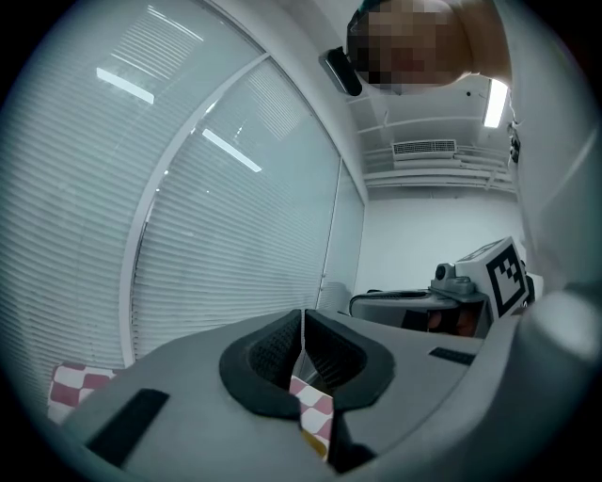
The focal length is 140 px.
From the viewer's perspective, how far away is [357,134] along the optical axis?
1738mm

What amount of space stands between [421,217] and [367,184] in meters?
0.91

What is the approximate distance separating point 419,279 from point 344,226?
3.992ft

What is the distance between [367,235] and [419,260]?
77.5 centimetres

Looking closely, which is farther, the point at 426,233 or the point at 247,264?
the point at 426,233

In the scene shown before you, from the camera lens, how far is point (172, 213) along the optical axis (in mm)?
344

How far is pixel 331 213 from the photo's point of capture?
45.68 inches

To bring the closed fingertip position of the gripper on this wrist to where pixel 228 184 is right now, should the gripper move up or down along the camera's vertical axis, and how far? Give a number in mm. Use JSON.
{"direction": "up", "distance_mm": 271}

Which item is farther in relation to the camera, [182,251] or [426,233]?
[426,233]

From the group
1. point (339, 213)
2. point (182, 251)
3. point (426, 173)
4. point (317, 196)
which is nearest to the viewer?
point (182, 251)

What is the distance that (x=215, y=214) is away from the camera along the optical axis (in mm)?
462

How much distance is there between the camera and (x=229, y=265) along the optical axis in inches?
20.16

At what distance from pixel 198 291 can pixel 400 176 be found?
2.39 m

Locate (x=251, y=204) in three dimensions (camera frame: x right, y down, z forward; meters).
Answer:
(-0.215, -0.155, 0.580)

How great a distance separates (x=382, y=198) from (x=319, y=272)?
5.462 feet

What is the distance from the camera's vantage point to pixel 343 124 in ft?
4.34

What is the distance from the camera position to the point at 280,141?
2.235ft

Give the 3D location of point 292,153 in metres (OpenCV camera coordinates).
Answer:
(-0.057, -0.511, 0.757)

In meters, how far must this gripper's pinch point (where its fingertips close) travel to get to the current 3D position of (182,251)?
0.47

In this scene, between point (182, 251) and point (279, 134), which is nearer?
point (182, 251)

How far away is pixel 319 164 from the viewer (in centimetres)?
99.1

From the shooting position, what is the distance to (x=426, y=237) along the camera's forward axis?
1.50 meters

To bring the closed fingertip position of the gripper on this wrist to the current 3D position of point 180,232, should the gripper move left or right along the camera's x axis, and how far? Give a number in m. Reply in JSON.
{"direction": "left", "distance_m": 0.393}

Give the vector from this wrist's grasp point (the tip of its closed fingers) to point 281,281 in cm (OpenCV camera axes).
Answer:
(-11.6, 16.8, 63.1)

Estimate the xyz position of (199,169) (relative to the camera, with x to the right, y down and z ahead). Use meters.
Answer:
(-0.349, -0.243, 0.395)

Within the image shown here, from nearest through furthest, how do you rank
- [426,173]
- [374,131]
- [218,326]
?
[218,326], [426,173], [374,131]

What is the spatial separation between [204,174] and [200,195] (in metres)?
0.08
